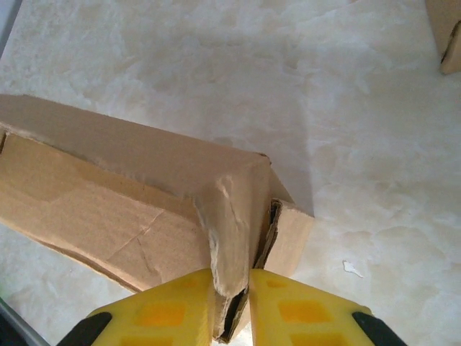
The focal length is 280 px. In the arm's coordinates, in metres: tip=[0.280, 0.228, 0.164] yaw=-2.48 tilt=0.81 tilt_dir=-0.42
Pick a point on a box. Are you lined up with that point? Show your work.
Box: at (149, 205)
Going straight down, the gripper lands at: (315, 260)
Offset right in the picture ≈ -0.036 m
Offset up in the picture ≈ 0.028 m
Picture right, in the arm's axes = (cos(yaw), sin(yaw)) = (cos(-2.48), sin(-2.48)) = (-0.789, -0.614)
Picture up, in the arm's axes = (-sin(yaw), cos(yaw)) = (0.614, -0.789)
Move = offset right × picture right + offset up × picture up = -0.036 × (-0.789, -0.614) + 0.028 × (0.614, -0.789) = (0.046, 0.000) m
Target = tip + move = (0.280, 0.228) + (0.046, 0.000) = (0.326, 0.228) m
Length of the move = √(0.046² + 0.000²) = 0.046 m
Lined up (within 0.02 m)? 0.046 ≥ 0.02, so no
